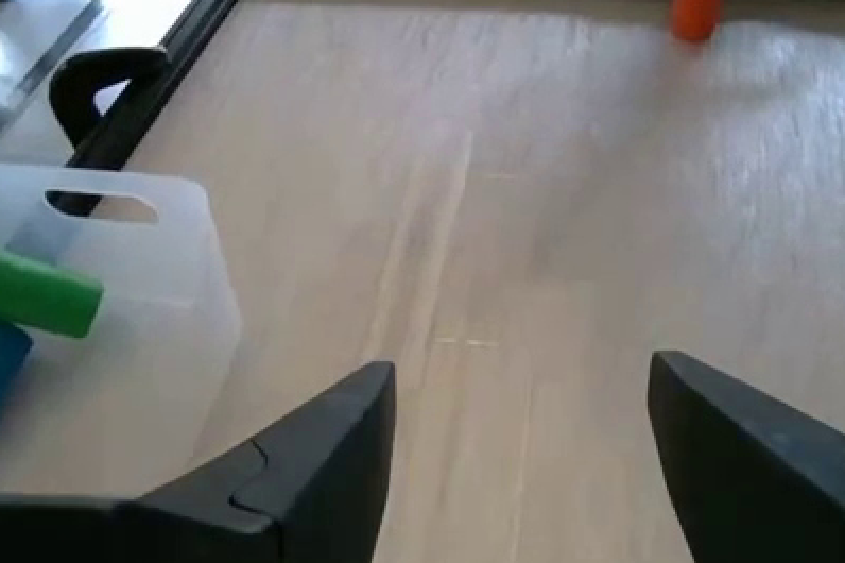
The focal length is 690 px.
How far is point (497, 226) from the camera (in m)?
0.374
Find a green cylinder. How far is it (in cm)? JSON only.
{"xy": [22, 294], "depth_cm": 31.2}
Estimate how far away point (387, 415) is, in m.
0.093
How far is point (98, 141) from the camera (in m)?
0.424
